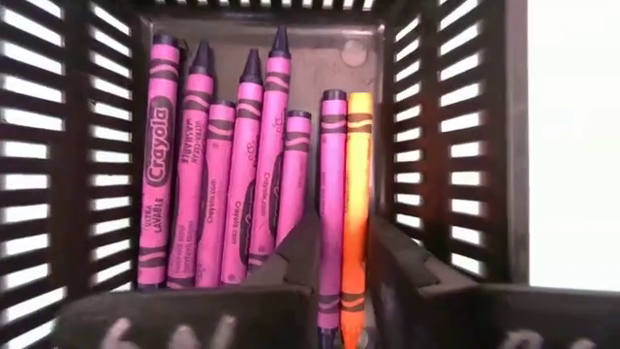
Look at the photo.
If paper is unrolled rightward across the image from beyond both, which of the orange crayon at 360,100 or the pink-purple crayon at 220,126 vanishes under it second?
(A) the pink-purple crayon
(B) the orange crayon
Answer: (B)
Which is safer from a crop that removes the bottom part of the photo, the pink-purple crayon at 220,126 or the purple crayon at 242,183?
(A) the pink-purple crayon
(B) the purple crayon
Answer: (A)
Listing them right to left as the camera sees them, which should I name first, the pink-purple crayon at 220,126 or the orange crayon at 360,100?
(A) the orange crayon
(B) the pink-purple crayon
Answer: (A)
Treating the image as a 2D array with row 0 at the bottom, is the pink-purple crayon at 220,126 in a lower-numbered row than the purple crayon at 242,183?
(A) no
(B) yes
Answer: (A)
